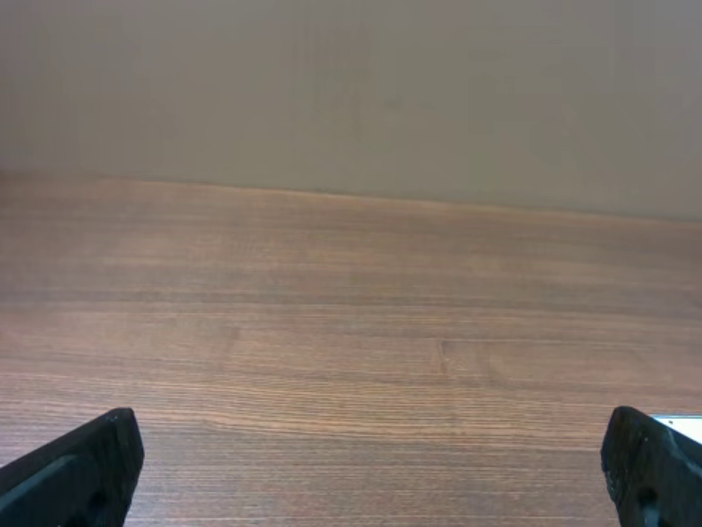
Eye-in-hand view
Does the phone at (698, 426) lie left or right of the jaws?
right
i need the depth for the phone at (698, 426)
331 millimetres
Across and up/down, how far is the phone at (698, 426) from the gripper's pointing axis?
228 millimetres right / 176 millimetres down
